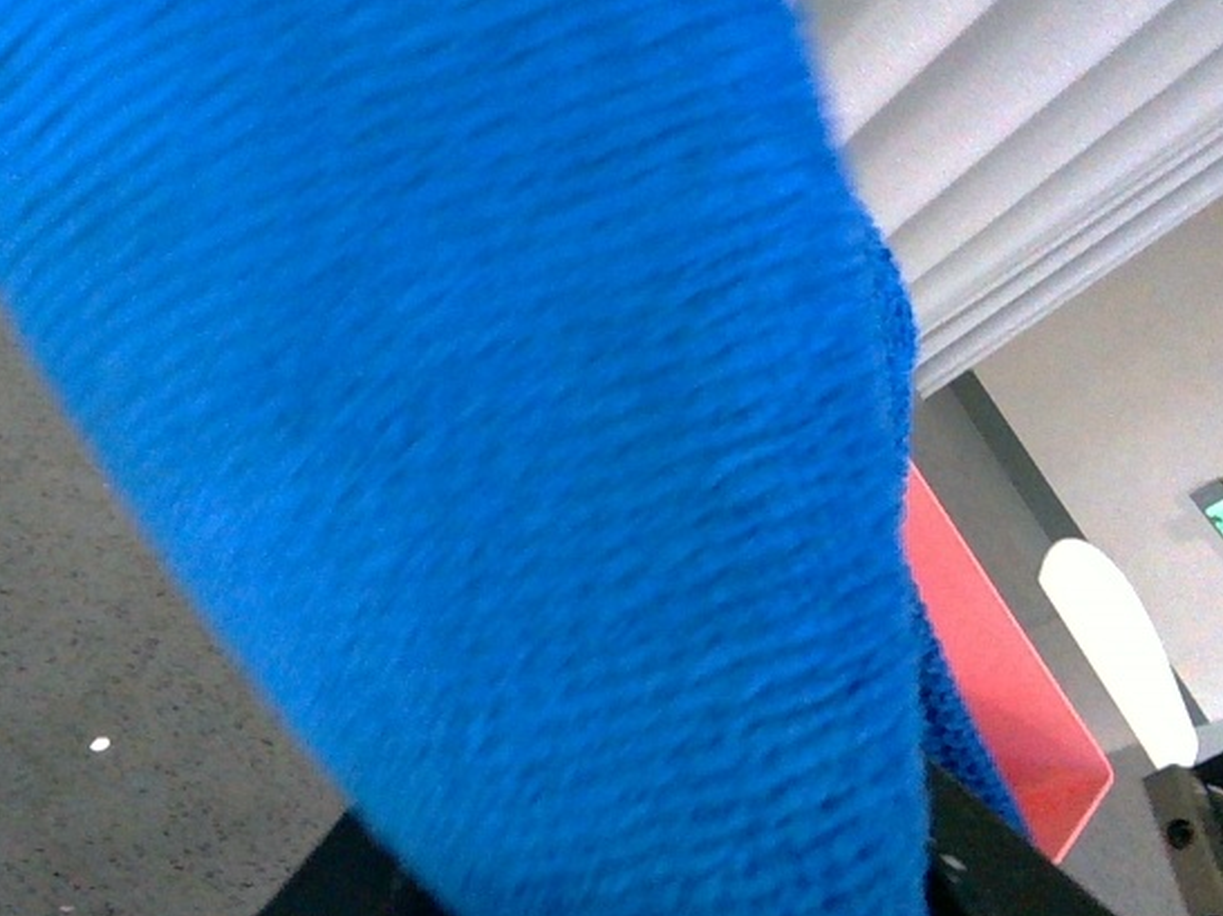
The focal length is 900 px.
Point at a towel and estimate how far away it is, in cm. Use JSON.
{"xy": [507, 469], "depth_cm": 6.0}
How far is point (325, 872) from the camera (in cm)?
6.8
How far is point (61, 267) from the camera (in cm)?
6.3
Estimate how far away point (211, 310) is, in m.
0.06
